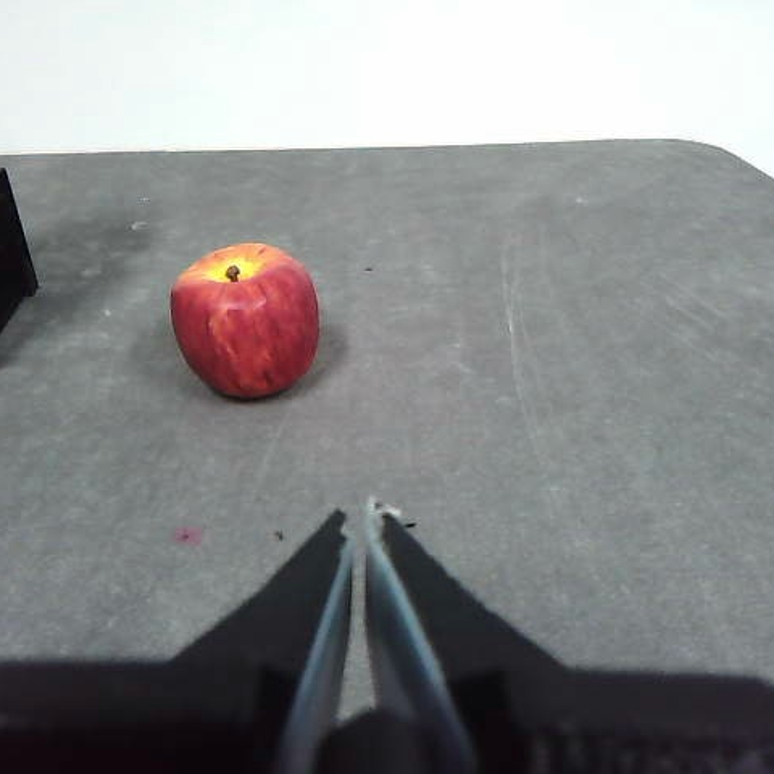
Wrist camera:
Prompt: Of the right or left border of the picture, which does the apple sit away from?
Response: Right

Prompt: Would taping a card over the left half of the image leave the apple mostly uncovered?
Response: No

